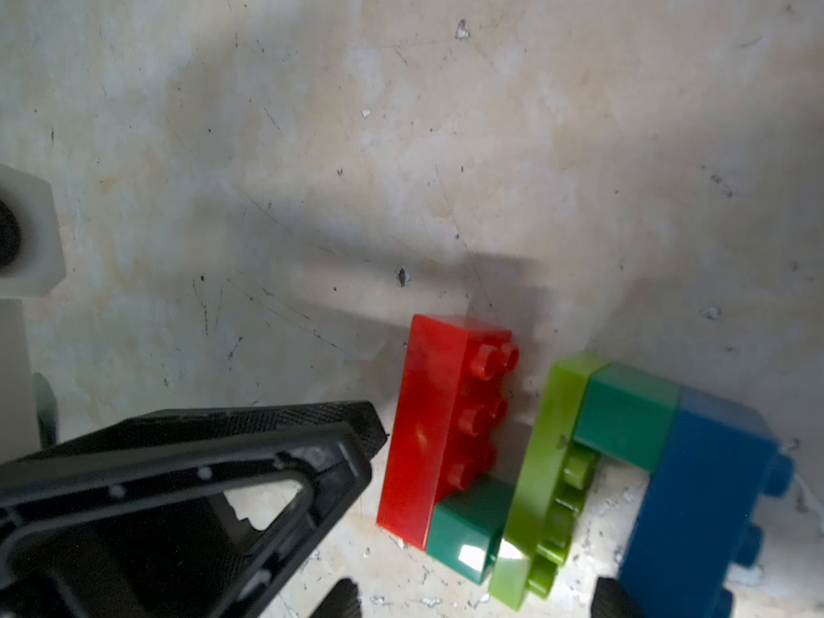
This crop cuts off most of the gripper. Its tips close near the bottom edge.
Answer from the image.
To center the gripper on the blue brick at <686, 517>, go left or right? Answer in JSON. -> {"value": "right"}
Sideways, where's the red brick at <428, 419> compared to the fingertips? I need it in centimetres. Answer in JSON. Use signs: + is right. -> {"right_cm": -1.1}
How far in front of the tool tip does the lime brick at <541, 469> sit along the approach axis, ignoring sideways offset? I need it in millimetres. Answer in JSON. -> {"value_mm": 20}
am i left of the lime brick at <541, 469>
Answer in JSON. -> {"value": true}
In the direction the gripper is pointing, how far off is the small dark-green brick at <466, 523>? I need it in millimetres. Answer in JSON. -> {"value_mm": 23}
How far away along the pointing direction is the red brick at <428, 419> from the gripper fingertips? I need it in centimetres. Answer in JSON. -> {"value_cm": 3.8}
